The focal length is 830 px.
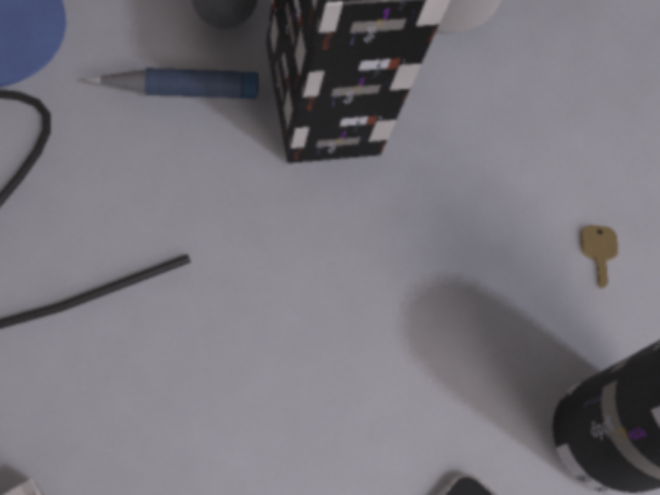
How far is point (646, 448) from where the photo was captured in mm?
394

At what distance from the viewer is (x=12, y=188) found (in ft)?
1.566

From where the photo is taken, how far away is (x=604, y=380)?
1.406ft

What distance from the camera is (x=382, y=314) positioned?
491 millimetres

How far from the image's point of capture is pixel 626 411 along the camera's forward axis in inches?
15.70

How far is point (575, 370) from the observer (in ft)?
1.631

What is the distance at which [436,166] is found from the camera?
0.537 meters

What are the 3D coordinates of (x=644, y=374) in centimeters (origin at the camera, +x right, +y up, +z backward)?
(14.0, -5.7, -38.7)

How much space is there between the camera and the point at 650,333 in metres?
0.515

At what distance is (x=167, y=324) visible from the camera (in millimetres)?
466
